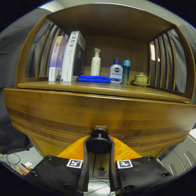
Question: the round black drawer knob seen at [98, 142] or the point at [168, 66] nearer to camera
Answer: The round black drawer knob seen at [98, 142]

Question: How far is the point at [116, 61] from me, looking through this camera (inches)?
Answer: Around 14.8 inches

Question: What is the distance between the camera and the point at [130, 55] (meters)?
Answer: Around 0.457 meters

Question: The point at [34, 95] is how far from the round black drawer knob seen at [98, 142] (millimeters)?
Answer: Around 141 millimeters

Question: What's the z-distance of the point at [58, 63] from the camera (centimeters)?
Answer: Around 31.1 centimeters

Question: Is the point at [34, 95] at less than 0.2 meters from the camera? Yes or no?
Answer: Yes

